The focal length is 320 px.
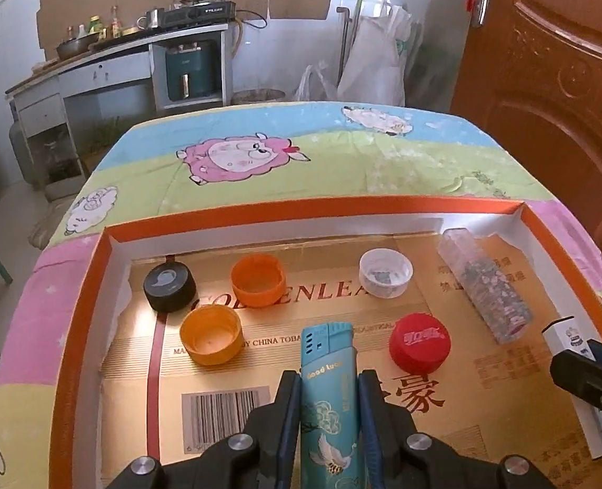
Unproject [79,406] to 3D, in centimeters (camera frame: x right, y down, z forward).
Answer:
(-10.4, 6.7, 10.8)

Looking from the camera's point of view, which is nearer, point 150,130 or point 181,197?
point 181,197

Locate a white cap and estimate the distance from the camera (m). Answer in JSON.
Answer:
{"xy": [385, 274], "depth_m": 0.175}

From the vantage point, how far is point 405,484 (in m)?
0.058

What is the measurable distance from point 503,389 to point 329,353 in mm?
97

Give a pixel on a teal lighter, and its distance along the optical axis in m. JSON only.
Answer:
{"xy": [331, 424], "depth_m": 0.100}

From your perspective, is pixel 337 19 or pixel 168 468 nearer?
pixel 168 468

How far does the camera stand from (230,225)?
19.1cm

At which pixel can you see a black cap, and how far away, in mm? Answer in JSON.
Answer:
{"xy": [170, 287], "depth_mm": 165}

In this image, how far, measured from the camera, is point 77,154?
1.370m

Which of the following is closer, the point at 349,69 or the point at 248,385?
the point at 248,385

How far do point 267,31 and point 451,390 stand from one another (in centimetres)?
190.1

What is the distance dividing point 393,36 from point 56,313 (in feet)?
4.353

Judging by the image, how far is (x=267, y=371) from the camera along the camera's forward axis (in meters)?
0.140

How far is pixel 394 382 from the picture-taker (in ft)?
0.444

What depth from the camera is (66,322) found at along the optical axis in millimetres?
159

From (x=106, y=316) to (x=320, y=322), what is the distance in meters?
0.121

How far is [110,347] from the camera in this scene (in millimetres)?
147

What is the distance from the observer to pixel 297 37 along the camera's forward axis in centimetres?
156.8

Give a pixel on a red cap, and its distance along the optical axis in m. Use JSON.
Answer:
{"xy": [419, 348], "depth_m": 0.135}

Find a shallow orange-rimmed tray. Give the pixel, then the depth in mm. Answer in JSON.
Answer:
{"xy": [81, 328], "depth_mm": 131}

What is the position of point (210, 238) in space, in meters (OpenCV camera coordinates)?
(-0.056, -0.004, 0.194)

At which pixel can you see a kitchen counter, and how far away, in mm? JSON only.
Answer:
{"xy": [123, 66], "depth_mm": 1126}
